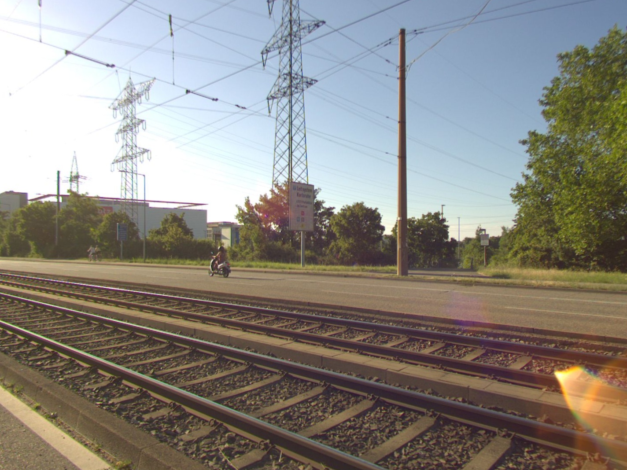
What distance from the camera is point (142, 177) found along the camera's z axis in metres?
42.3

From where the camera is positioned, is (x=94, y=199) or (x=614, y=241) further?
(x=94, y=199)

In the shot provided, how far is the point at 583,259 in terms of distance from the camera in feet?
104

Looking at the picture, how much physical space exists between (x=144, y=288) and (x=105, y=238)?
1486 inches

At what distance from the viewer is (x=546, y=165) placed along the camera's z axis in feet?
107

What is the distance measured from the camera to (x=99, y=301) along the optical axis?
41.3 ft

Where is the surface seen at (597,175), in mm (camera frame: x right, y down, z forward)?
(17961, -3669, 27932)

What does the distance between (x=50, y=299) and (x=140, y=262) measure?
104 ft

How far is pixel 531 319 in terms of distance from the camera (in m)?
8.89

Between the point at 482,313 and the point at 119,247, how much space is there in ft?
164

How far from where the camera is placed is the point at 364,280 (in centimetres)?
2037

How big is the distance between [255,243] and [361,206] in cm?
1072

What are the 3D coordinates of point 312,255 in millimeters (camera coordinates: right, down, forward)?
(-98, 1698, 38493)

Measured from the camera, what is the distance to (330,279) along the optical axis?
21369 millimetres

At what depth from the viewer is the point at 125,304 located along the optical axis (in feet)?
38.0

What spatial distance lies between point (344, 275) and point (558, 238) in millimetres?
19531

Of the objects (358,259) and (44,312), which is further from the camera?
(358,259)

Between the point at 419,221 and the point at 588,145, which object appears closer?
the point at 588,145

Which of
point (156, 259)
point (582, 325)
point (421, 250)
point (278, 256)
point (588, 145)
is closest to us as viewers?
point (582, 325)

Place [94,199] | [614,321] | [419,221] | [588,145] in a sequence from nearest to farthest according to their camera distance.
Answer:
[614,321], [588,145], [419,221], [94,199]

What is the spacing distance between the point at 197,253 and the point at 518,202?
2967cm

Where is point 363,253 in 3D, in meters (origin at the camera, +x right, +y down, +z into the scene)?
(4.14, 1.46, 36.06)

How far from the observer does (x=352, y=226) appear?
35.3 meters
